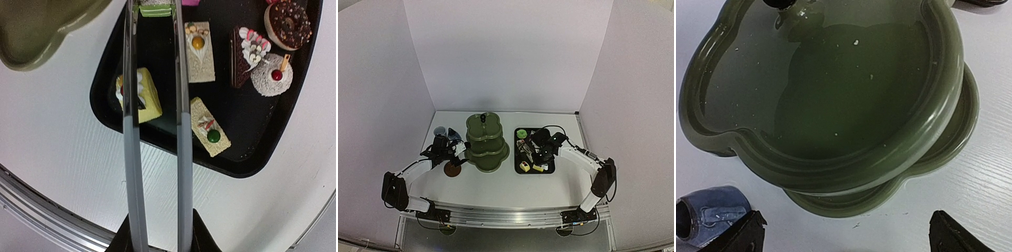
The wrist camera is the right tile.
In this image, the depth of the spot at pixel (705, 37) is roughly 17.3 centimetres.
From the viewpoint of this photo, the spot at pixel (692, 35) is 37.1 centimetres away.
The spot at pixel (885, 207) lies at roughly 21.5 centimetres from the camera.
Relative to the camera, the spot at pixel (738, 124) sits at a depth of 13.1 centimetres.
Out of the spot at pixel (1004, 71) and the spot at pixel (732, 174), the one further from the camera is the spot at pixel (732, 174).
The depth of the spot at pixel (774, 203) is 25.7 centimetres.
